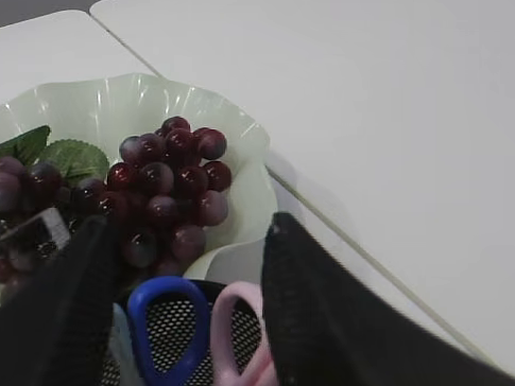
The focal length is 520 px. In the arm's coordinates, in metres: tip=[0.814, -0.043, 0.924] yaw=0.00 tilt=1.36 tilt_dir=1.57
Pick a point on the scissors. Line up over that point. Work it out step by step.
Scissors: pixel (199, 331)
Spot straight below the gripper: (189, 369)
Error right in the picture ≈ 0.003 m
Error up in the picture ≈ 0.010 m
Picture right, in the arm's axes = (cos(yaw), sin(yaw)) = (cos(0.00), sin(0.00)) = (1.000, 0.000)
Picture up, in the arm's axes = (-sin(yaw), cos(yaw)) = (0.000, 1.000)
Move = error right × picture right + error up × picture up = 0.003 × (1.000, 0.000) + 0.010 × (0.000, 1.000) = (0.003, 0.010) m
Target = tip + move = (0.814, -0.043) + (0.003, 0.010) = (0.817, -0.033) m
Length of the move = √(0.003² + 0.010²) = 0.010 m
Lined up already (within 0.02 m)? 0.010 < 0.02, so yes
